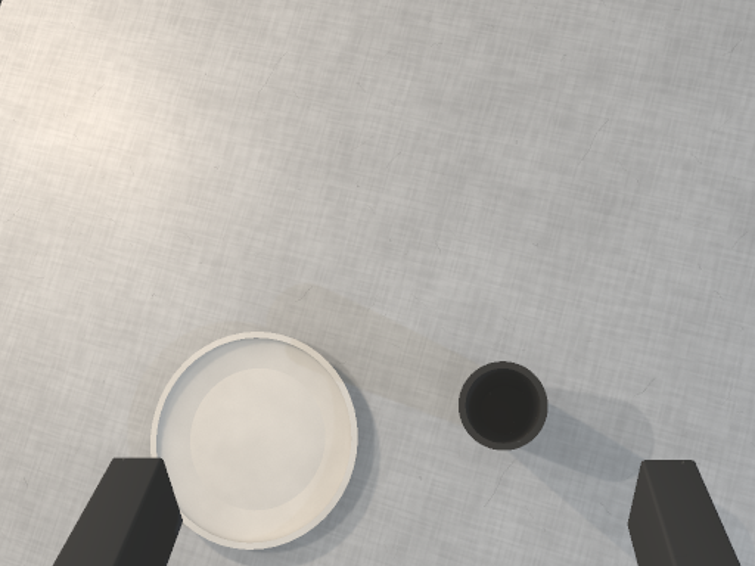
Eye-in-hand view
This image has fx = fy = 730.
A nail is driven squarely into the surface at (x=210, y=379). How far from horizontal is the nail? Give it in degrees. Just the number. 76
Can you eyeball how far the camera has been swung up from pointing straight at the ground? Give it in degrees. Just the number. 16
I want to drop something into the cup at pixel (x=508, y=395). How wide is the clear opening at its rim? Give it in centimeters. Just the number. 4
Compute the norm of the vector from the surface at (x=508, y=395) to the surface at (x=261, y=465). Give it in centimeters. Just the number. 17
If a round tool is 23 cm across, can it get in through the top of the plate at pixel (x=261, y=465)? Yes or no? No
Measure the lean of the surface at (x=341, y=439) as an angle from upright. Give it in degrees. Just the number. 68
